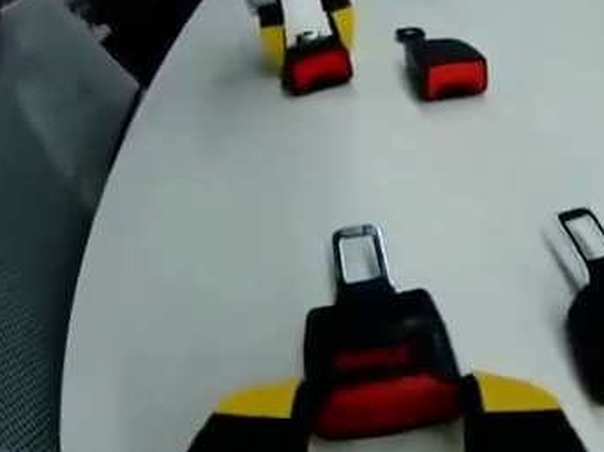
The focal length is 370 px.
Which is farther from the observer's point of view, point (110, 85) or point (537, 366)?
point (110, 85)

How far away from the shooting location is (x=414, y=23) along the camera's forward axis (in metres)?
0.364

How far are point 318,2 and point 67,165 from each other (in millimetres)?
437

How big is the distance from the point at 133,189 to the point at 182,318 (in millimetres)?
130

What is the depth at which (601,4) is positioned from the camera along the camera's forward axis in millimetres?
376

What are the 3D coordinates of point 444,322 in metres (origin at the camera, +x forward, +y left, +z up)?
(0.135, -0.054, -0.038)

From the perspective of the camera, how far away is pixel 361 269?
0.163m

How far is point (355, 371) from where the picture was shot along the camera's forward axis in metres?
0.109

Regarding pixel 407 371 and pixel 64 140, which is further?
pixel 64 140

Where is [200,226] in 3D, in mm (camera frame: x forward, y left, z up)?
(209, 59, -1)

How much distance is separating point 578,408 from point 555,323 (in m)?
0.037

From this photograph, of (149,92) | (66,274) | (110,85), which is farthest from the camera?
(149,92)

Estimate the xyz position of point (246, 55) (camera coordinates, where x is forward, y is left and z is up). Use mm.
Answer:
(391, 70, 191)

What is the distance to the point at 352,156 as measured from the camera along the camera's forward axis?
0.717ft

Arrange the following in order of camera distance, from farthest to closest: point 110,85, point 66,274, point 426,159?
point 110,85
point 66,274
point 426,159

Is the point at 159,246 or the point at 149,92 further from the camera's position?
the point at 149,92

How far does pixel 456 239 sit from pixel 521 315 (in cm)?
4.8

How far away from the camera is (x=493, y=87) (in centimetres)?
24.1

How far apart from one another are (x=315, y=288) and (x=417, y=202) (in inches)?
2.70

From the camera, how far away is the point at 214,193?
0.743 feet

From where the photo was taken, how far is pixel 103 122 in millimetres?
337

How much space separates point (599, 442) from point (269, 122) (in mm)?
273

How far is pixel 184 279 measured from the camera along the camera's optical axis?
185 mm
